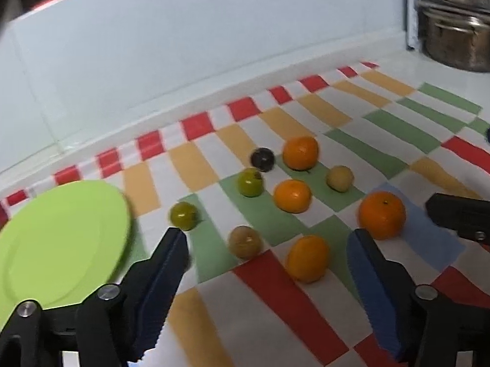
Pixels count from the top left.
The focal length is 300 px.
[request] The smaller orange at pixel <290, 195>: how wide?
[reply] 3.4 centimetres
[request] How far is the striped cloth at pixel <263, 366> away from the green plate at pixel <63, 246>?
[reply] 24.4 centimetres
